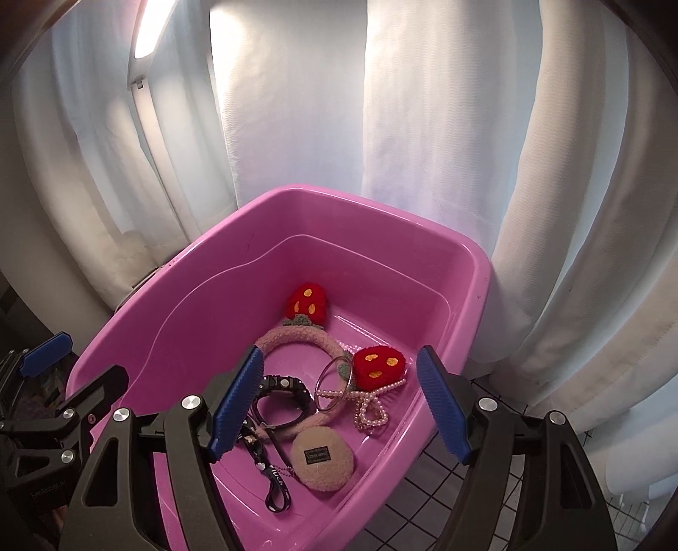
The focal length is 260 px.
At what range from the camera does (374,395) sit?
0.269m

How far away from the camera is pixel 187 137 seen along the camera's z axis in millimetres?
353

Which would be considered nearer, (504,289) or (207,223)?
(504,289)

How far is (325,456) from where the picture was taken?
22.3cm

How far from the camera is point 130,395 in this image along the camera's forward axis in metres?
0.195

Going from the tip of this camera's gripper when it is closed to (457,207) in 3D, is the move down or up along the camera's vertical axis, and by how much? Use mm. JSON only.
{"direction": "up", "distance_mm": 103}

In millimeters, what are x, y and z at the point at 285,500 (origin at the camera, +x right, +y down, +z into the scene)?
(-61, 233, 212)

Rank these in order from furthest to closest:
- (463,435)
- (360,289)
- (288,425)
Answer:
1. (360,289)
2. (288,425)
3. (463,435)

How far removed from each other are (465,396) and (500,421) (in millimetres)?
18

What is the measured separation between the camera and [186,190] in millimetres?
405

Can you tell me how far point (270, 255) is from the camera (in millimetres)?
313

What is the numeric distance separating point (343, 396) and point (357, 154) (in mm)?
276

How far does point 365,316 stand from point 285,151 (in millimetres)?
238

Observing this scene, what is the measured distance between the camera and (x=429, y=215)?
22.9 cm

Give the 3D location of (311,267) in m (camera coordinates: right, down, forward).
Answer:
(-0.040, -0.029, 0.353)

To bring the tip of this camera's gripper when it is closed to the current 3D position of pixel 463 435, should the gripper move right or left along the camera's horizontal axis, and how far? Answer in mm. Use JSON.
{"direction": "right", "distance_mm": 37}

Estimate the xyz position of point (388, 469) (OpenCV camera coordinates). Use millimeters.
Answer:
(23, 88, 103)

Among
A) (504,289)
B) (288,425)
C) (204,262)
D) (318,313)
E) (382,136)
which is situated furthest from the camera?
(318,313)

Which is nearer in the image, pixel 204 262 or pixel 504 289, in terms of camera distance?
pixel 504 289

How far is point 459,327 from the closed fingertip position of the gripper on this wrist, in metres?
0.078

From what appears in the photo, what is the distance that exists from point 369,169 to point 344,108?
0.085m

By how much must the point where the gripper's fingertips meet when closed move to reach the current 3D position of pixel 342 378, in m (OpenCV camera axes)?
(0.001, 0.069, 0.165)

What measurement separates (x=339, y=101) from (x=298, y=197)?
0.408 ft

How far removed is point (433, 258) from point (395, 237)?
43mm

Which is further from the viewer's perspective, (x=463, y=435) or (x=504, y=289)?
(x=504, y=289)

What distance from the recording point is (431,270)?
0.790ft

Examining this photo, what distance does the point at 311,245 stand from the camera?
1.076ft
